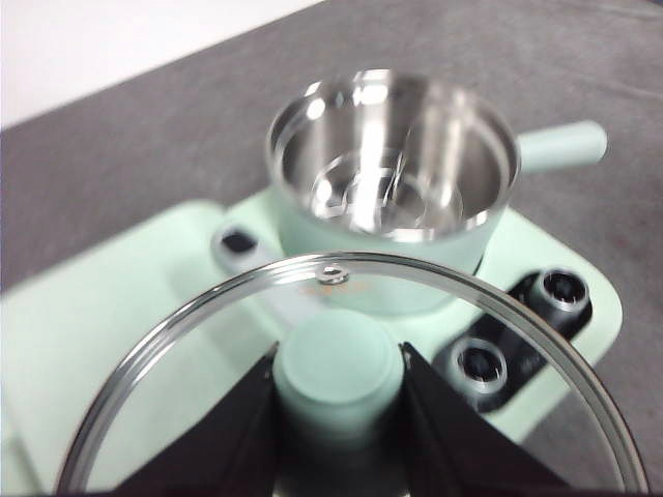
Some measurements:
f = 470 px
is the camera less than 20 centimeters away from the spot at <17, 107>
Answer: Nope.
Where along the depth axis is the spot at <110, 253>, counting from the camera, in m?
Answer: 0.309 meters.
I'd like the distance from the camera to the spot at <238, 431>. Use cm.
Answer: 8.2 centimeters.
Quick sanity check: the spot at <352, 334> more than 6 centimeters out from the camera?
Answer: Yep.
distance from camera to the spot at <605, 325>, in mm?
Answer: 313 millimeters.
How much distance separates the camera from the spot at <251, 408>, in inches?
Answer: 3.5 inches.
